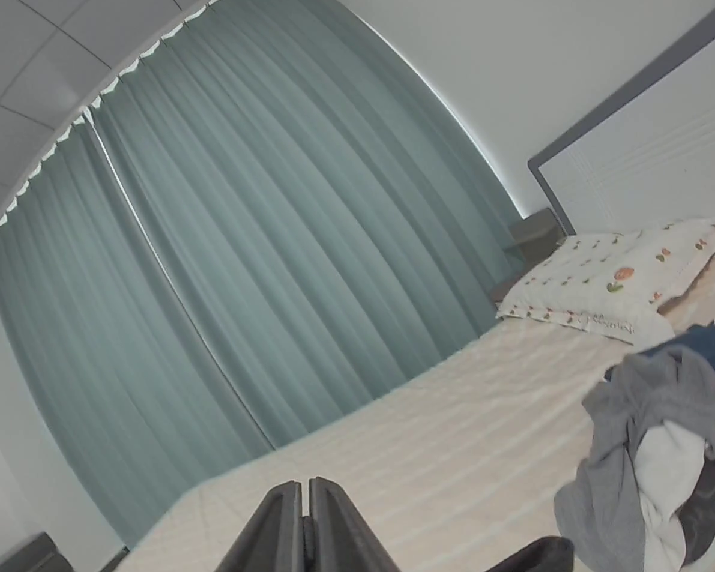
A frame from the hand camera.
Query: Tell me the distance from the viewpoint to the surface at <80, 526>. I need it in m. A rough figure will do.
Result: About 1.2 meters.
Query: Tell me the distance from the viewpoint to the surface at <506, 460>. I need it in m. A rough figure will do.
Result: About 0.5 meters.
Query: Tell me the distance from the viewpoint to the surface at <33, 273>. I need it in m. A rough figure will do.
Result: About 1.5 meters.
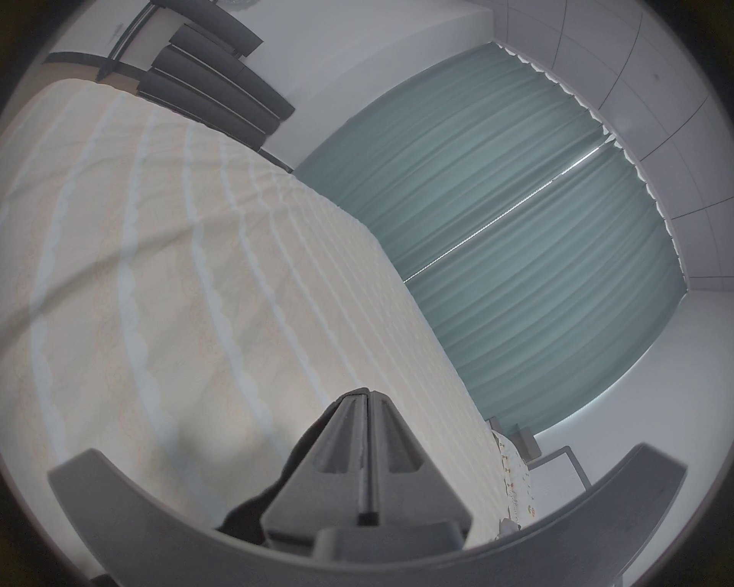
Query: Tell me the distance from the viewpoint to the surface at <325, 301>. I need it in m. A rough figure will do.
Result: About 0.3 meters.
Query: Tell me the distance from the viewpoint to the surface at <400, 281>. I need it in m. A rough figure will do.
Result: About 1.1 meters.
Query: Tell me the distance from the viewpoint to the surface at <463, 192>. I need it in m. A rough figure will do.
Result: About 1.3 meters.
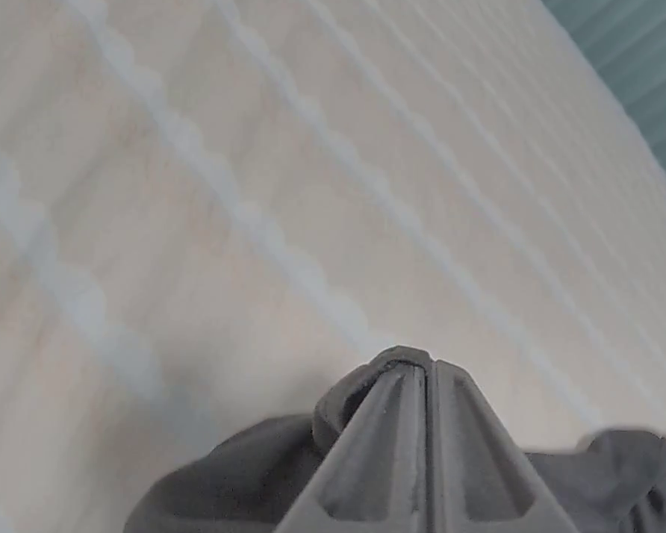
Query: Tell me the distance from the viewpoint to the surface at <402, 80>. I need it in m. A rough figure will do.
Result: About 0.3 meters.
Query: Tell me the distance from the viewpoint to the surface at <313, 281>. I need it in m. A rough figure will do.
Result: About 0.2 meters.
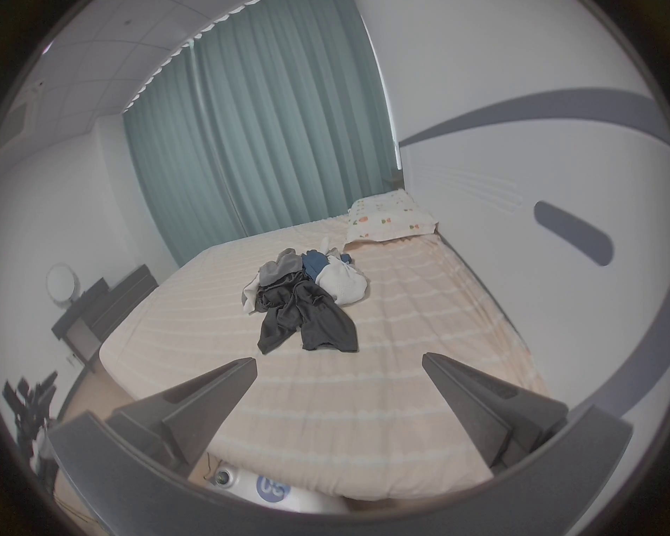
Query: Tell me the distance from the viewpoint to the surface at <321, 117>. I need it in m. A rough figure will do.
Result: About 1.3 meters.
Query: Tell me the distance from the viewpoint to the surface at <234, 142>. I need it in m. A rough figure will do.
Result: About 1.4 meters.
